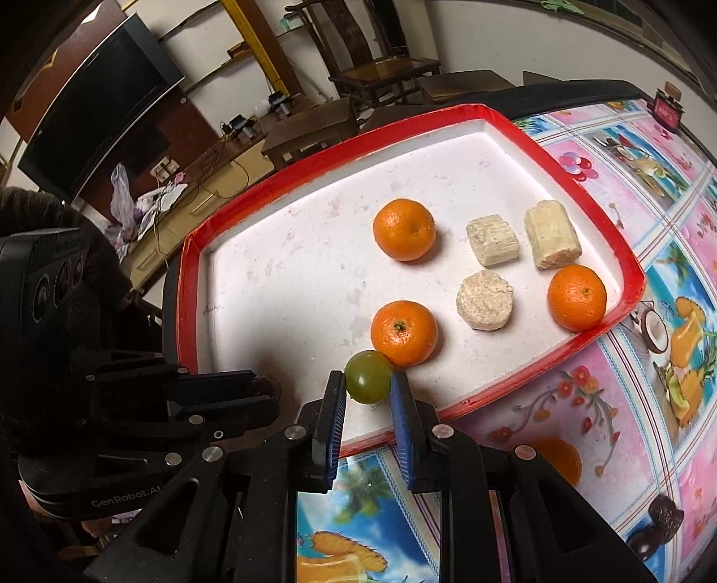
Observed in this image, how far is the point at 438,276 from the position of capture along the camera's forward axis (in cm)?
16.2

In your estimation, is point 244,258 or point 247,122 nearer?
point 244,258

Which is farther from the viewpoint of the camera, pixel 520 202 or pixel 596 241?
pixel 520 202

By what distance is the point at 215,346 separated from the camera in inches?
7.46

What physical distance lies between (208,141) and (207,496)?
2079mm

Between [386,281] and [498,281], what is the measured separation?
0.069 metres

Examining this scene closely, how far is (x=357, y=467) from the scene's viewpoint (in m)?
0.138

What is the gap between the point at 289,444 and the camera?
2.84 inches

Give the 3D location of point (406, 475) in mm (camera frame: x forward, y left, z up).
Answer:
(71, -12, -50)

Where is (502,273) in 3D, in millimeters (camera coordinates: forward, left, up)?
(152, -82, 21)

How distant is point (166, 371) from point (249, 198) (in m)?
0.155

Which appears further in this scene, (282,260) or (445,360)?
(282,260)

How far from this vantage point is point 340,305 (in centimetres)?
17.2

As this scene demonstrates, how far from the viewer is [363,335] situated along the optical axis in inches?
6.35

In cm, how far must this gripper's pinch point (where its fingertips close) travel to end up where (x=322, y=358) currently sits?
4.3

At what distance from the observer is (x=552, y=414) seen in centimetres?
11.8

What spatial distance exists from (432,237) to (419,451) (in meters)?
0.118

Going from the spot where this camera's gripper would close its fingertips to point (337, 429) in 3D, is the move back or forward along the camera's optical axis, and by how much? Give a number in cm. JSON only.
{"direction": "back", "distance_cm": 4.2}

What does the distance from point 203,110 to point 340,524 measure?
2.060 m

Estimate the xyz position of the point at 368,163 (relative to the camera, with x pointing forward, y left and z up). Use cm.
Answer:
(21.4, -0.2, 12.4)

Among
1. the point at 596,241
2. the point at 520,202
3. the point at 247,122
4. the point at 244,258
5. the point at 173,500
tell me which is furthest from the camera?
the point at 247,122

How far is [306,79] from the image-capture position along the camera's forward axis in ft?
4.440

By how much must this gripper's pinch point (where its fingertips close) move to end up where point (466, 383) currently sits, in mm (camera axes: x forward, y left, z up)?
(8, -53, -4)

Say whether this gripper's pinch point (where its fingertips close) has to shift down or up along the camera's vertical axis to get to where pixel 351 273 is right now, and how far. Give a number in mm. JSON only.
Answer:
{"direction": "up", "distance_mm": 59}

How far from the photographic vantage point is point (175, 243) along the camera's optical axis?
1.438 m

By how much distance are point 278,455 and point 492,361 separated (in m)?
0.118

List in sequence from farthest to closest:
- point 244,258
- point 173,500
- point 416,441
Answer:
point 244,258, point 416,441, point 173,500
